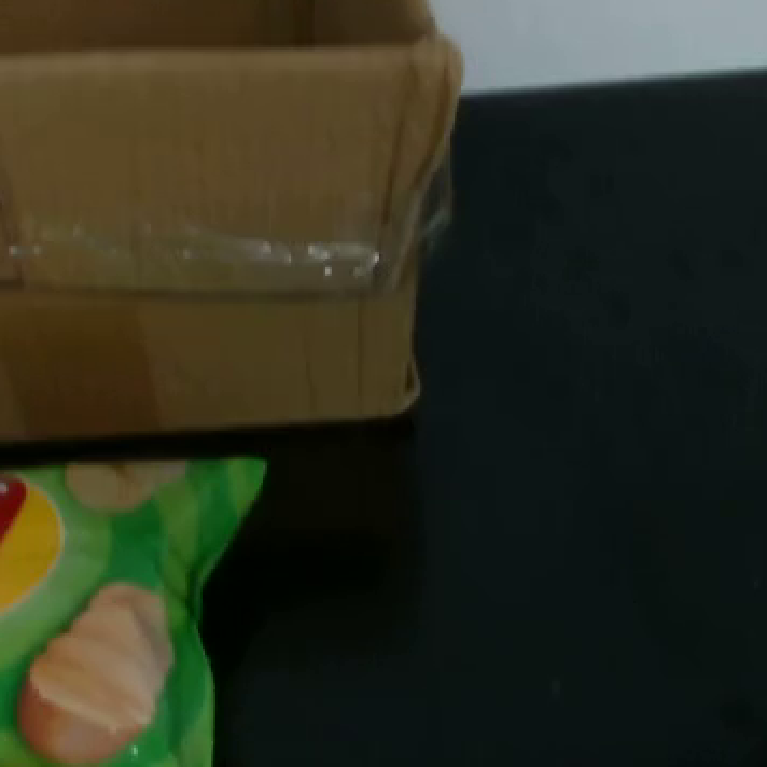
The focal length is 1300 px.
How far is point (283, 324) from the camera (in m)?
0.466
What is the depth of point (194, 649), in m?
0.418
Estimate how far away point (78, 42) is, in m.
0.573
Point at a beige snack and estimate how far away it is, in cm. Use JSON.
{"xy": [93, 688], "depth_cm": 39.2}
